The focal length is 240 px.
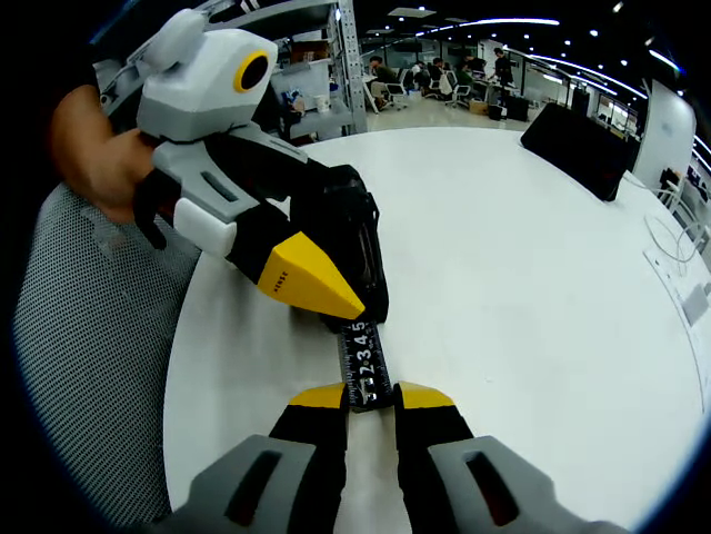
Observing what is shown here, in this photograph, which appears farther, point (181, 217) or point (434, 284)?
point (434, 284)

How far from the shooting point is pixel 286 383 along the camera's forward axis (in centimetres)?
13.2

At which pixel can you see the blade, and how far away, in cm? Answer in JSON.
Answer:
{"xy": [364, 358], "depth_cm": 11.9}

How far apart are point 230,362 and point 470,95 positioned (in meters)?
5.344

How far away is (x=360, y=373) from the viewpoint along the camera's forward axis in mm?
114

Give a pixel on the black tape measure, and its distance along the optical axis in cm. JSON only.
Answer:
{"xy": [352, 251], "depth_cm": 11.5}

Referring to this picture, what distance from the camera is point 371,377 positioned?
11.3 centimetres

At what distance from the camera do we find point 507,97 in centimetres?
288.2

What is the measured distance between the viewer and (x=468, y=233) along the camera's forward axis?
20.0cm

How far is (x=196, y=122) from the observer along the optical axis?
0.255 feet

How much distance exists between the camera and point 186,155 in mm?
81

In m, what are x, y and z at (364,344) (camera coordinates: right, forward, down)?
(0.000, 0.126, 0.039)

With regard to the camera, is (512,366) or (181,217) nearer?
(181,217)

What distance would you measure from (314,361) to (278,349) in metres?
0.028

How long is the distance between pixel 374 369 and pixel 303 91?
121.4 cm

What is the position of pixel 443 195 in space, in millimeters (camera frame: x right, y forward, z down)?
(88, 244, -88)

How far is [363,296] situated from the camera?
12.9 cm

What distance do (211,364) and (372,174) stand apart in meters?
0.280
